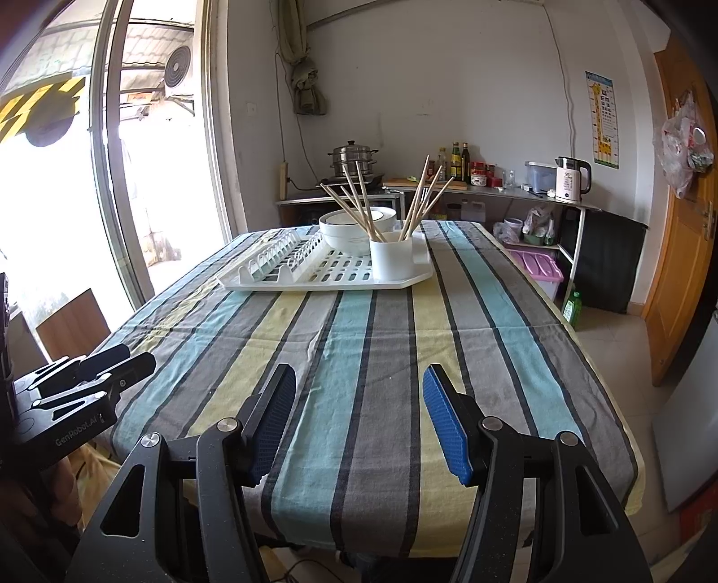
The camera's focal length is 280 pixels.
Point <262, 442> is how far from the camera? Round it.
0.07 m from the camera.

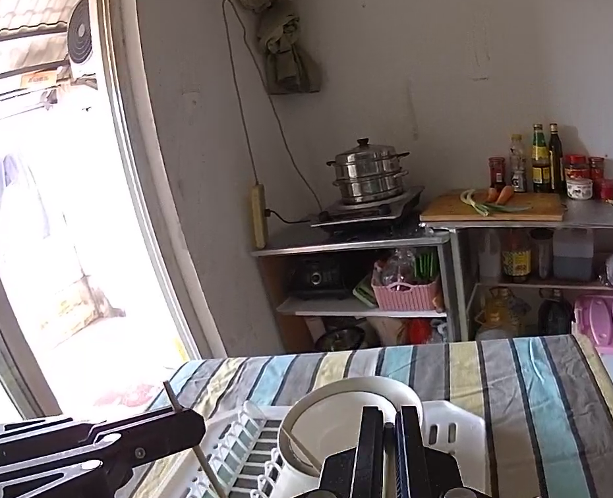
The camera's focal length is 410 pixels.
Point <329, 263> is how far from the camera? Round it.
1.56 m from the camera.

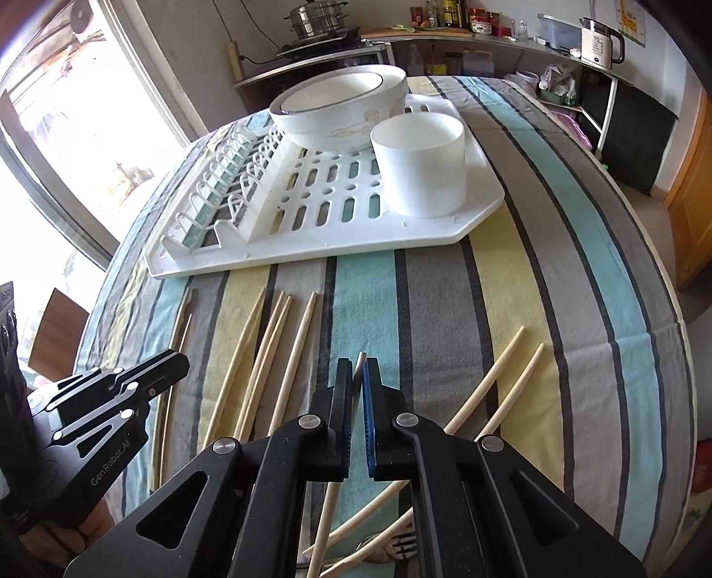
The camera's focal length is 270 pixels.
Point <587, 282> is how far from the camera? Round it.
0.15 m from the camera.

